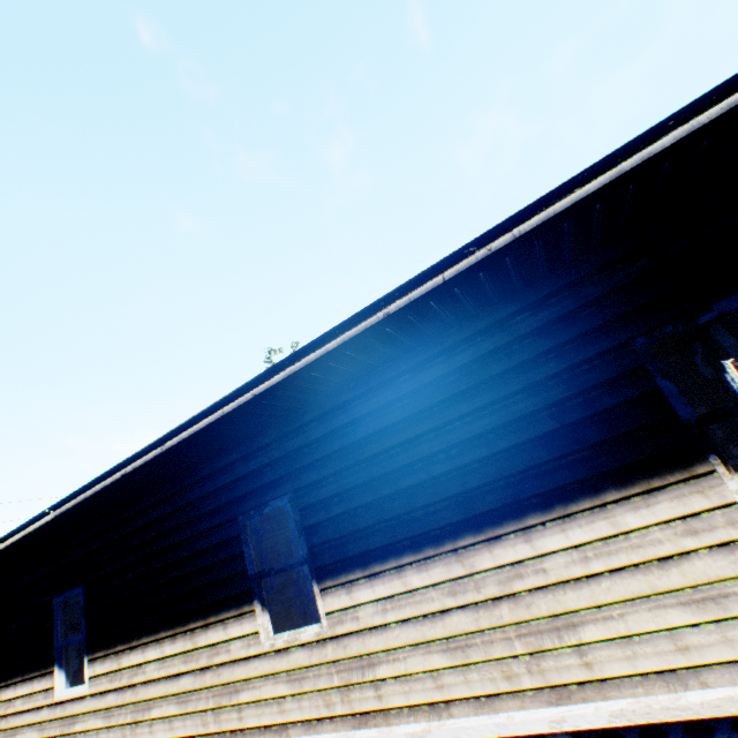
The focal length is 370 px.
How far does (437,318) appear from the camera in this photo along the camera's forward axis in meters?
3.73

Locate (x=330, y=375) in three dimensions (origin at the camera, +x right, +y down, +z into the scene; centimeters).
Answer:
(-43, 7, 412)

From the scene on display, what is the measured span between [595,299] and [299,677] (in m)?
5.14

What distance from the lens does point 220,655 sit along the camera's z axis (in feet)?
15.8

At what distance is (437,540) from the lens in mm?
3738

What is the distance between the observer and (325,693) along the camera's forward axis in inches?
159

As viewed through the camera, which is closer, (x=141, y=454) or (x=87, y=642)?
(x=141, y=454)

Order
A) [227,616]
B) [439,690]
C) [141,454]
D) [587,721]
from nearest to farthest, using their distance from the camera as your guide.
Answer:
[587,721] < [439,690] < [141,454] < [227,616]

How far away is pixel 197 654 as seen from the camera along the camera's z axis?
500cm

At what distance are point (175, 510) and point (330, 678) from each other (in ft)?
10.8

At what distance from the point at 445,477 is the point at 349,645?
2.12 m

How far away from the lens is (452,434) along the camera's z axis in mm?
3846

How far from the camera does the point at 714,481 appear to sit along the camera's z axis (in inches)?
111

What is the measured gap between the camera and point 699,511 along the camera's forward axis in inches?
112

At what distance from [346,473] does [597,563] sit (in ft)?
8.39

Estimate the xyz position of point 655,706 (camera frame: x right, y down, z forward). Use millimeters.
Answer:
(2090, 2460, 2691)

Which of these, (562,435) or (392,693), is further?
(392,693)

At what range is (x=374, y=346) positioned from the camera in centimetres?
382

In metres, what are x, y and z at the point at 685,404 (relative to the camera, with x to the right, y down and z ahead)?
(2.56, 0.28, 2.98)

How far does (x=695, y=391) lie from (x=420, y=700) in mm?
11728

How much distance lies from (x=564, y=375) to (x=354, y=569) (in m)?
3.02

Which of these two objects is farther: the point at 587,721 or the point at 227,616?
the point at 227,616

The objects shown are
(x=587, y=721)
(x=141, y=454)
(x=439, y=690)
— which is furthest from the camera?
(x=141, y=454)
